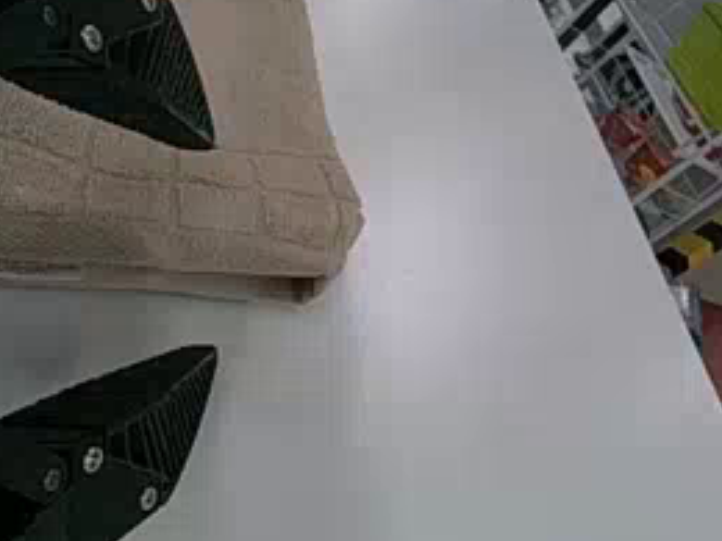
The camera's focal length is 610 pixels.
Prompt: What's the camera's distance to the spot at 501,73?
Response: 52.0 cm

Prompt: Estimate, in the real 3D scene, the distance from the spot at 581,242 to the spot at 501,73.
Response: 18.1 cm

Prompt: Give me the direct distance from the spot at 570,387 to the spot at 523,403.
Response: 4.6 cm

Prompt: How far off is the spot at 104,497 from whoever took this picture?
Response: 14.4 cm

Prompt: What is the distance between the camera and the spot at 523,403?
Response: 31.3 cm

